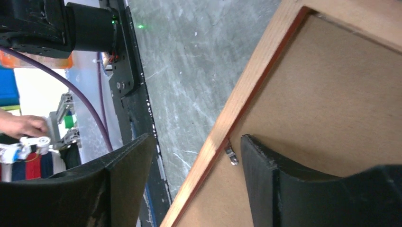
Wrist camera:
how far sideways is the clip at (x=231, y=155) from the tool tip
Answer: 27 mm right
